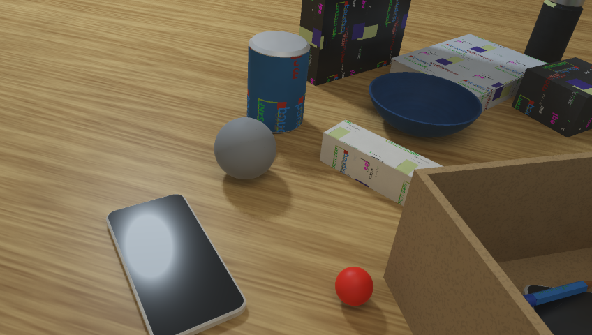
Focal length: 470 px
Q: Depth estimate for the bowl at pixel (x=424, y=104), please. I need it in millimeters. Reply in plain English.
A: 675 millimetres, roughly.
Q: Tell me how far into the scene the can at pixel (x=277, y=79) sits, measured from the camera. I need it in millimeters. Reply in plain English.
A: The depth is 545 millimetres.
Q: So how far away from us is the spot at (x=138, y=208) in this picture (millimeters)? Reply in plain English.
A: Its depth is about 451 millimetres.
